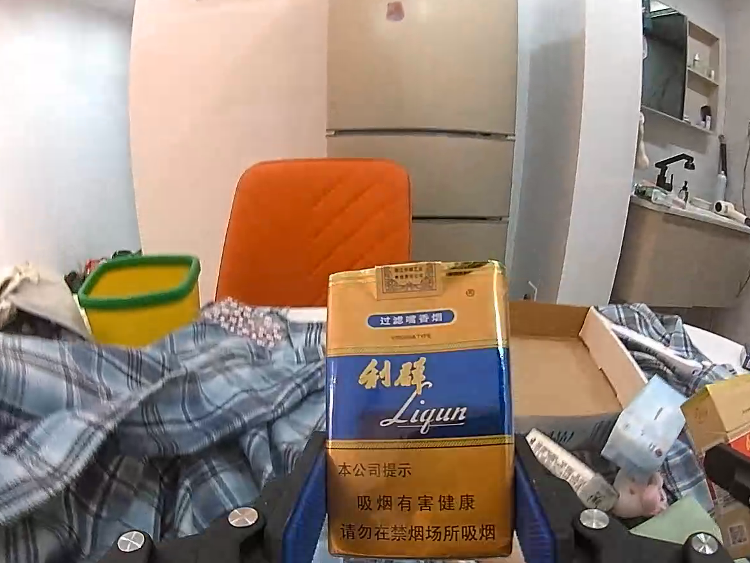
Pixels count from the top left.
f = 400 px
1. If this picture were projected onto a translucent screen, which side would the yellow bin at [134, 301] be on for someone watching from behind it: left or right?
[1] left
[2] right
2
2. If a hook dragged the cardboard box at [732, 411] horizontally until it lined up with the picture's centre, would it move left or right?
[1] right
[2] left
2
